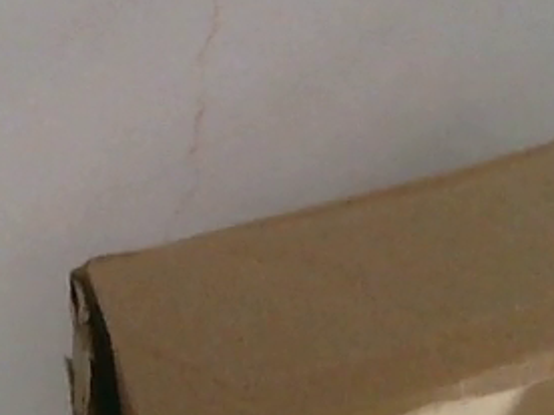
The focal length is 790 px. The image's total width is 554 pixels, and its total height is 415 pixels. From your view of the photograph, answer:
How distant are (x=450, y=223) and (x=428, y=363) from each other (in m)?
0.030

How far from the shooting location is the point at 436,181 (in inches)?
5.74

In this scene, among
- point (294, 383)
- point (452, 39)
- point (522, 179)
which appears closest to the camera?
point (294, 383)

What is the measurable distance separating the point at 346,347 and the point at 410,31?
0.545 ft

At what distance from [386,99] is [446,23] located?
0.033 metres

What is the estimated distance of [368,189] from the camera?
0.835 feet

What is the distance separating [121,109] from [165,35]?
0.026 m

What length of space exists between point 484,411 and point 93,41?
0.154 m

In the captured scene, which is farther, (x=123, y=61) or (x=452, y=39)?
(x=452, y=39)

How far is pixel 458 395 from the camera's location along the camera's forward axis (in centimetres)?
11.3

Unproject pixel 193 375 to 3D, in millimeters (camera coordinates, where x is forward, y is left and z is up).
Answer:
(113, 12, -25)

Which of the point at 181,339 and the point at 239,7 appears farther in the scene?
the point at 239,7

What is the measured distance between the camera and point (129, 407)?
0.360 ft

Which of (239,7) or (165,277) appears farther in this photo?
(239,7)

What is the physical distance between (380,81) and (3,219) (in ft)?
0.407

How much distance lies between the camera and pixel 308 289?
0.413 feet

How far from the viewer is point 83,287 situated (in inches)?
4.92

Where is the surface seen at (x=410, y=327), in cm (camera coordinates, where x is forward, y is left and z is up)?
(12.2, -2.0, -1.9)

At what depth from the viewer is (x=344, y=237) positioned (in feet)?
0.442

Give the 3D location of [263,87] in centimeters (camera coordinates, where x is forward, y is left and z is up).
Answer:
(24.8, 0.4, 3.6)

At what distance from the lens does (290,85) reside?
250 millimetres

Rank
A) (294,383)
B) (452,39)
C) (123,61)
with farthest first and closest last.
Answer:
(452,39), (123,61), (294,383)

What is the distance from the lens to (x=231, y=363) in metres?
0.115
